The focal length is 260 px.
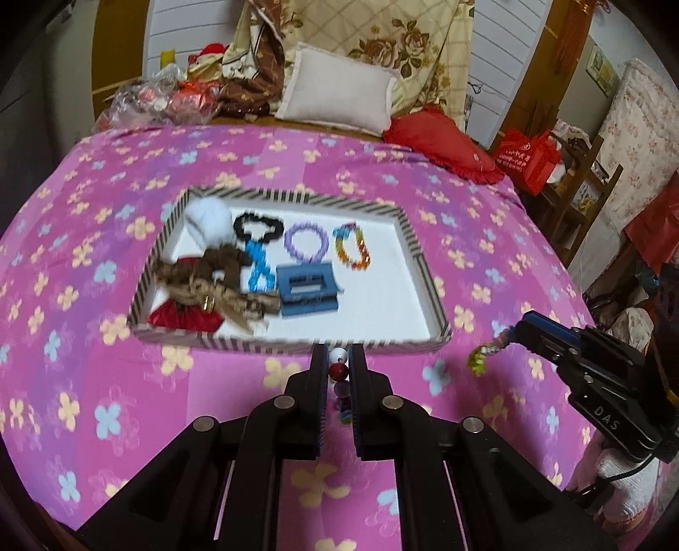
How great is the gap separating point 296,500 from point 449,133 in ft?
3.163

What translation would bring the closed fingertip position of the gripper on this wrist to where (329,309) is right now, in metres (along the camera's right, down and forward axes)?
(-0.011, -0.008, 0.152)

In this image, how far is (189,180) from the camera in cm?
38.3

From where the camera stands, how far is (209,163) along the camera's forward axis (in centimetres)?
42.8

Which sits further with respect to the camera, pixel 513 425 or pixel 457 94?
pixel 457 94

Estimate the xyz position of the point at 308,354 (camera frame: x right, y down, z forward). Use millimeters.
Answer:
(-31, 67, 247)

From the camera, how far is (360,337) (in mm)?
276

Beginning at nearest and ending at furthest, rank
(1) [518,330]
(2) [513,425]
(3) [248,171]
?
(1) [518,330] → (2) [513,425] → (3) [248,171]

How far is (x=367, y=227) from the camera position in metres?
0.391

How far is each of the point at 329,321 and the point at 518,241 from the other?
532mm

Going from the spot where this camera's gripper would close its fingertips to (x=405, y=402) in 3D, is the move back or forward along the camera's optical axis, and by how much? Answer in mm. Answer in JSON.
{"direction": "back", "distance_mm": 53}

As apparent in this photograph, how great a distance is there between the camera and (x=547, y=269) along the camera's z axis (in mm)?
494

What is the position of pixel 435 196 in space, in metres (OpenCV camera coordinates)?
(0.212, -0.198, 0.533)

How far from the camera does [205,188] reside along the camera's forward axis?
0.319 m

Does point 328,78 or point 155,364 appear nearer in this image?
point 155,364

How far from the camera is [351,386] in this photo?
92 millimetres

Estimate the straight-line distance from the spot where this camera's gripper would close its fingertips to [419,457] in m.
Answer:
0.080

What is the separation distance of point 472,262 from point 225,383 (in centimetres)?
41.3

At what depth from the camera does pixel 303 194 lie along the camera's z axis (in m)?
0.354

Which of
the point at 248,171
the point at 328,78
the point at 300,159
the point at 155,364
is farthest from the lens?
the point at 328,78

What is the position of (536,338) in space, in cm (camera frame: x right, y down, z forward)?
(13.5, 3.6, 13.9)

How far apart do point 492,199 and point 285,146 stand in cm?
58.2

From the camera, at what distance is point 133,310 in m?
0.190

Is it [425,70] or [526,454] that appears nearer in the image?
[526,454]

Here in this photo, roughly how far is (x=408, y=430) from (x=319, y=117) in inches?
36.00

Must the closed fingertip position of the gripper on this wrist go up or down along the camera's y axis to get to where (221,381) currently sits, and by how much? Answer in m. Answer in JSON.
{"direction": "down", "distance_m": 0.054}

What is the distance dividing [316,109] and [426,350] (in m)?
0.823
